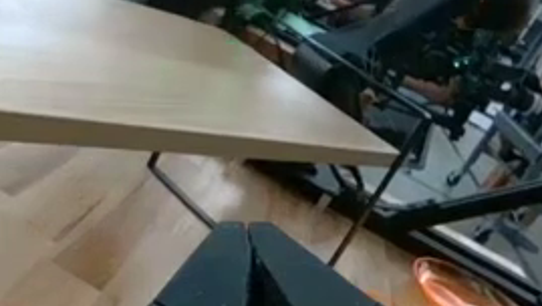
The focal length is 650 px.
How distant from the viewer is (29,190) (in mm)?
466

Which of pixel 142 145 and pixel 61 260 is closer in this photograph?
pixel 142 145

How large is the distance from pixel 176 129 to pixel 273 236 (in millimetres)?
197

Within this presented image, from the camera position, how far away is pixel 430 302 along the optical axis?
2.195ft

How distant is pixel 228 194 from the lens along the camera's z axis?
25.71 inches

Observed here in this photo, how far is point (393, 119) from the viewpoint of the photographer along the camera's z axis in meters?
0.676

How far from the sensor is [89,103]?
0.855 ft

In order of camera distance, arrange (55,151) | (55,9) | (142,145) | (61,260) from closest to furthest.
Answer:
(142,145) → (55,9) → (61,260) → (55,151)

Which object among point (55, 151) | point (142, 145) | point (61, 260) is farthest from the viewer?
point (55, 151)

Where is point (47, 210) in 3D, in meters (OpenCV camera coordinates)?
(-0.161, 0.041, 0.454)

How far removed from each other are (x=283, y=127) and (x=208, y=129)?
84mm

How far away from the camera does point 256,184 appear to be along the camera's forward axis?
724mm

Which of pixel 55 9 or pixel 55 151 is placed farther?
pixel 55 151

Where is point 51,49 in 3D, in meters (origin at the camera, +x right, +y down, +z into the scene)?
(-0.103, -0.049, 0.294)

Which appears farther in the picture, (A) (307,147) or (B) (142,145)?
(A) (307,147)

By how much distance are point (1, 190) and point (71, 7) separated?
0.151 m

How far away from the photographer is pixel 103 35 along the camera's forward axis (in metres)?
0.363

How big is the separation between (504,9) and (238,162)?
1.153ft

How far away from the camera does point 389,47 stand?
2.414ft

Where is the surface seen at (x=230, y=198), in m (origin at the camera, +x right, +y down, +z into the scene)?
(-0.042, 0.045, 0.651)

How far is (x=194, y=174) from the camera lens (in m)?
0.658

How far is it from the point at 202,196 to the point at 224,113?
27.8cm

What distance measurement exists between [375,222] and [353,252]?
0.328ft
